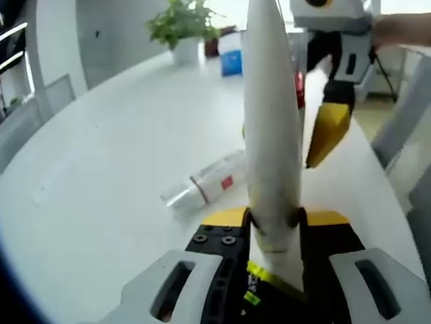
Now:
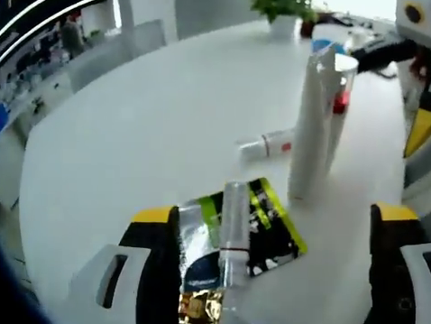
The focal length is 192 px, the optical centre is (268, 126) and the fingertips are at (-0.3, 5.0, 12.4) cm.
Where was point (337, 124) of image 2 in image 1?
[302, 119]
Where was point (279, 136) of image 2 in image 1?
[212, 172]
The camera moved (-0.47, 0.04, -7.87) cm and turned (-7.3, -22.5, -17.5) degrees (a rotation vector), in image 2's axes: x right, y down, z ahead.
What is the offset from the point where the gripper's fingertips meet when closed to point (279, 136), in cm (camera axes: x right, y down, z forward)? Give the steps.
In image 1: (212, 172)
Lens distortion: small
Corrected for the turn = (212, 172) rotated by (7.3, 22.5, 17.5) degrees = (281, 139)
Disparity in y = 139 - 136 = 3 px, too small to triangulate
Depth ≈ 28.4 cm
Right of the camera ≈ 1.5 cm
Down from the camera ≈ 1.6 cm
From the fingertips = (right, down, depth) - fingertips = (1.5, 1.6, 28.4) - (-0.3, 5.0, 12.4) = (1.8, -3.4, 16.0) cm
Between the fingers? no
